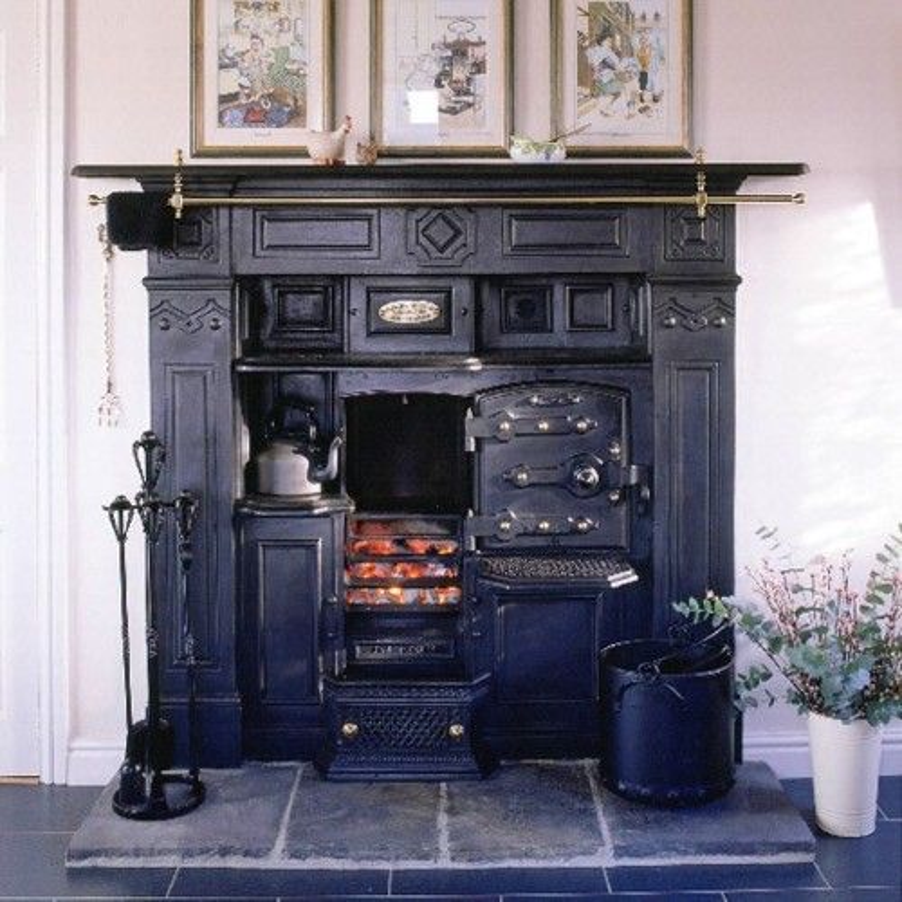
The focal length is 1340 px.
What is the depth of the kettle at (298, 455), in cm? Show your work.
Endpoints: (298, 401), (298, 499)
Real size ≈ 32.8 cm
Size in the image = 499 − 401 = 98 px
Depth = focal length × real size ÷ size in the image = 1340 × 32.8 ÷ 98 = 448.5 cm
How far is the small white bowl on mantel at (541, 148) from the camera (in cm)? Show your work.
Endpoints: (509, 148), (566, 153)
Real size ≈ 18.2 cm
Size in the image = √((566 − 509)² + (153 − 148)²) = 57 px
Depth = focal length × real size ÷ size in the image = 1340 × 18.2 ÷ 57 = 427.9 cm
